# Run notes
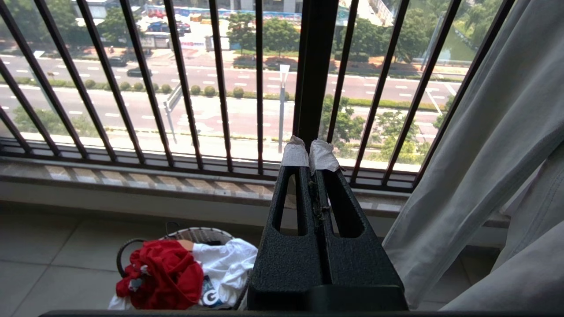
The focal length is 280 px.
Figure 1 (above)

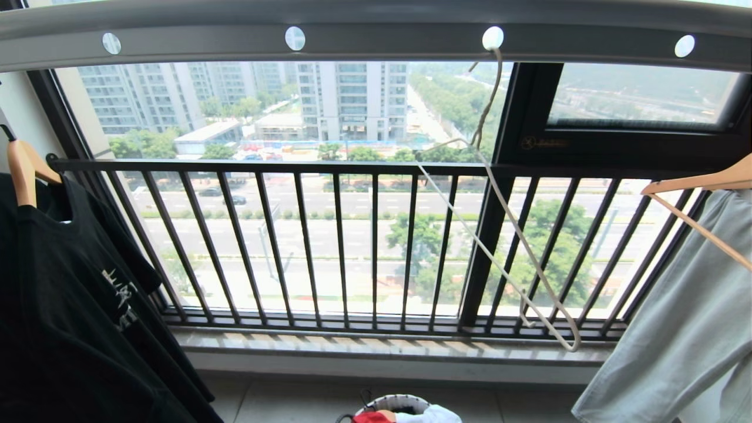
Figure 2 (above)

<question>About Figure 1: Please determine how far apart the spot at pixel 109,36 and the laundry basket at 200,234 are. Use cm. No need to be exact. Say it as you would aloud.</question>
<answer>sixty-nine centimetres</answer>
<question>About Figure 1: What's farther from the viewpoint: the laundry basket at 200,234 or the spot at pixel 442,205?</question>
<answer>the laundry basket at 200,234</answer>
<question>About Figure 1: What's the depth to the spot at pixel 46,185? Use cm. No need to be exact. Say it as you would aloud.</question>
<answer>one hundred twenty-three centimetres</answer>
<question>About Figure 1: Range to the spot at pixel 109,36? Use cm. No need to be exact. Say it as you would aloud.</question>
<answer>eighty-eight centimetres</answer>
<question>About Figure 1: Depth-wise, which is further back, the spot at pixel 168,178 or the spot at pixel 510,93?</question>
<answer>the spot at pixel 168,178</answer>
